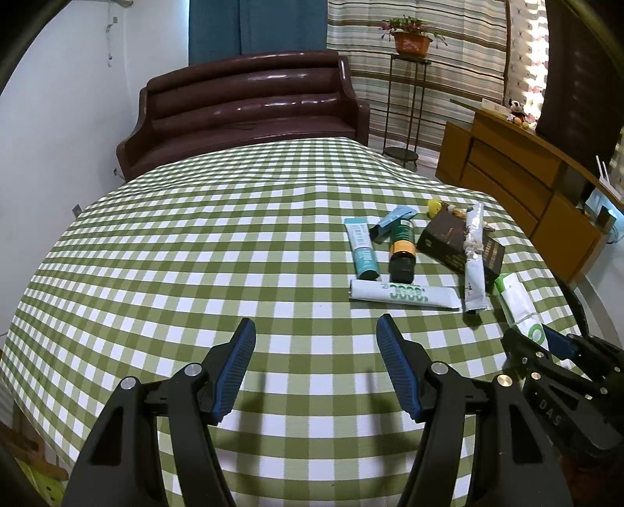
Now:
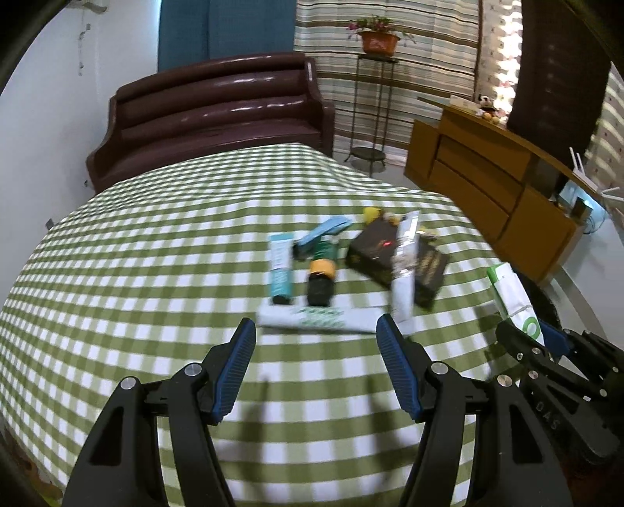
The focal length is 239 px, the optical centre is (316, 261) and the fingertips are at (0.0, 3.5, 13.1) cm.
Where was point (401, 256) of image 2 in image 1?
[471, 241]
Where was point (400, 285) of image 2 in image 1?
[473, 266]
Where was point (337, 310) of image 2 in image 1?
[419, 287]
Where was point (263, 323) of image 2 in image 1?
[354, 296]
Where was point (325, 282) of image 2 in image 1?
[408, 260]
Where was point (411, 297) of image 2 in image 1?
[483, 277]
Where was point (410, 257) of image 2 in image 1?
[479, 243]
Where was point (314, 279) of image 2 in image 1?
[397, 258]
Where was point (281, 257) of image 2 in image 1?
[362, 237]
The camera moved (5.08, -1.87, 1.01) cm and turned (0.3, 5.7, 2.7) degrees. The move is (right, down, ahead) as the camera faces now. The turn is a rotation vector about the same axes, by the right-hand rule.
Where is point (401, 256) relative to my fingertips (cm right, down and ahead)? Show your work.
Match in image 1: (471, 241)
Lens distortion: too large to triangulate
Depth by eye ≈ 17.8 cm
Right of the camera ≈ 6.6 cm
Down from the camera ≈ -0.4 cm
Offset = (right, down, depth) - fingertips = (6.6, -0.4, 17.8) - (0.0, 3.5, 13.1) = (6.6, -3.9, 4.7) cm
Between the fingers? no
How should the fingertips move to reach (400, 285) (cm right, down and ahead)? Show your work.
Match in image 1: (473, 266)
Lens distortion: too large to triangulate
Depth by eye ≈ 16.9 cm
Right of the camera ≈ 6.2 cm
Down from the camera ≈ 1.8 cm
Offset = (right, down, depth) - fingertips = (6.2, 1.8, 16.9) - (0.0, 3.5, 13.1) = (6.2, -1.7, 3.8) cm
Between the fingers? no
